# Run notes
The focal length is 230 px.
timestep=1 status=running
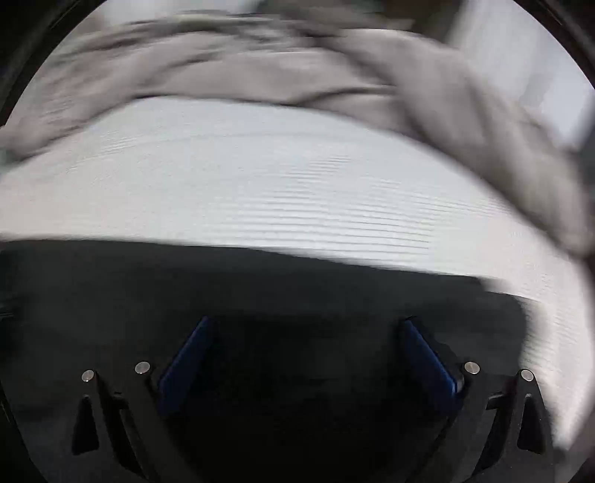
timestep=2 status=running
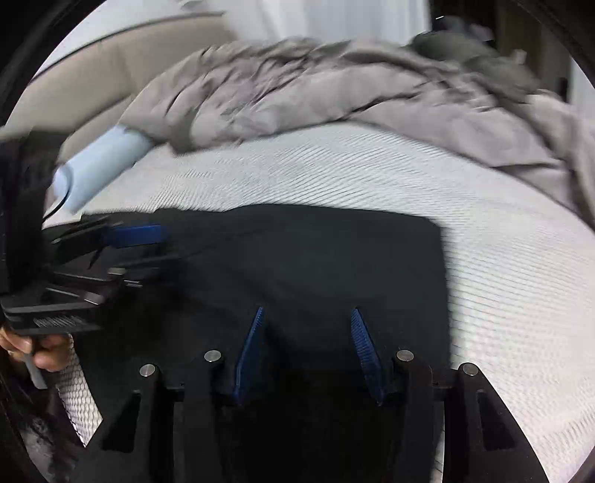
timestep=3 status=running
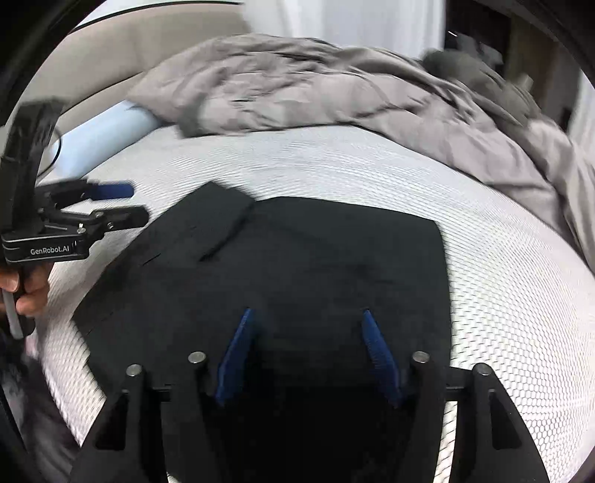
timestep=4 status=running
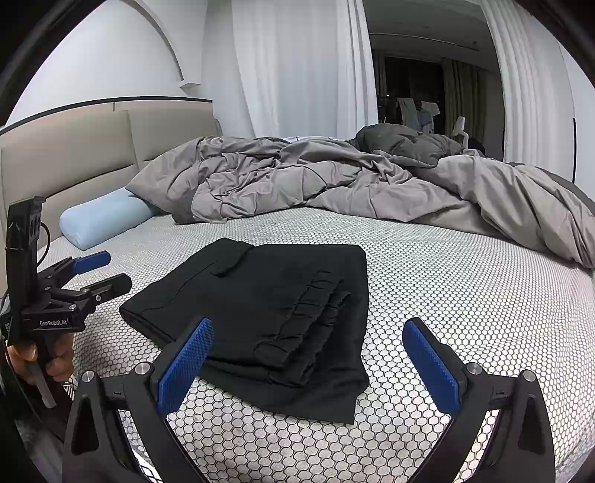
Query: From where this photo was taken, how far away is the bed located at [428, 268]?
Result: 35 centimeters.
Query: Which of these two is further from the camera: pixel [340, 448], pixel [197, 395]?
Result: Pixel [197, 395].
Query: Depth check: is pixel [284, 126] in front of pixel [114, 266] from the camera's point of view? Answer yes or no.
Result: No.
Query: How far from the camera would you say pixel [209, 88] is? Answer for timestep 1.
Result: 37 centimeters.
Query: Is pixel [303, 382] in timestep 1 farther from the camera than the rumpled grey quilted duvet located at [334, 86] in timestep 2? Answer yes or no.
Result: No.
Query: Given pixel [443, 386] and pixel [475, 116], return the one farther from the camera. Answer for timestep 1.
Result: Pixel [475, 116].
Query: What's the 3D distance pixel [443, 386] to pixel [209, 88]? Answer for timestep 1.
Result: 58 centimeters.
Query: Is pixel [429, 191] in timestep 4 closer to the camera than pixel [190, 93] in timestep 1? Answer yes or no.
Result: No.
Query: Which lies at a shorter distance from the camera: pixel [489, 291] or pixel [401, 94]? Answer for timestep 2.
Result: Pixel [489, 291].
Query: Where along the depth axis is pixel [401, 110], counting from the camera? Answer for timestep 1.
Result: 35 centimeters.
